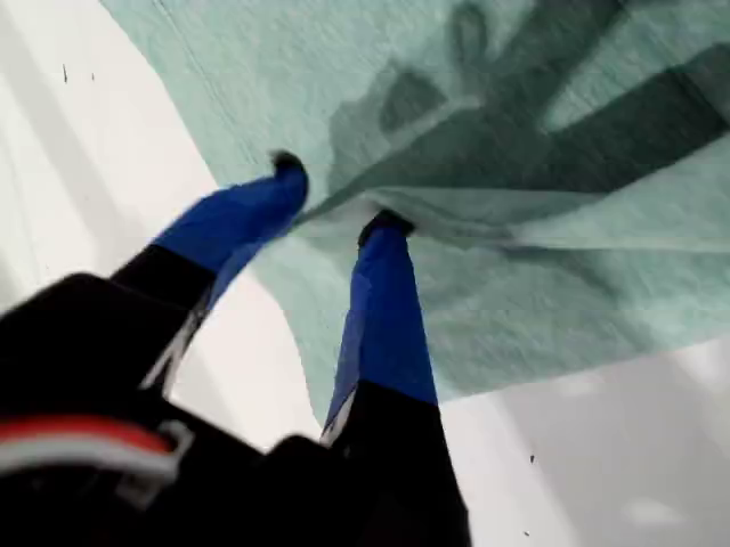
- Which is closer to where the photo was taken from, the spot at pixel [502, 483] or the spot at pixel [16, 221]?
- the spot at pixel [502, 483]
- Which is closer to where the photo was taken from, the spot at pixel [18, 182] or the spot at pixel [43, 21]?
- the spot at pixel [43, 21]
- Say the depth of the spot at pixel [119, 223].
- 12.1in
